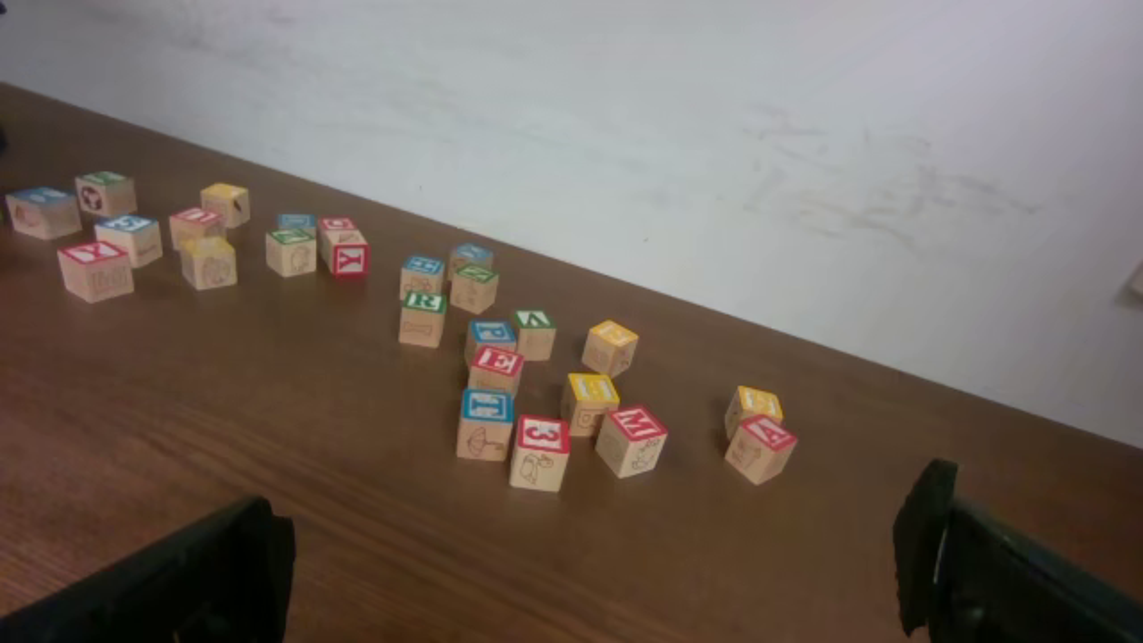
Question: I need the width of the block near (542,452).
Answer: Approximately 2.9 cm.

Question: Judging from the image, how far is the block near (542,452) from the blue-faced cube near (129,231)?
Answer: Approximately 37.4 cm.

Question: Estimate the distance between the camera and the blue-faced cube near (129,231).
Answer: Approximately 44.4 cm.

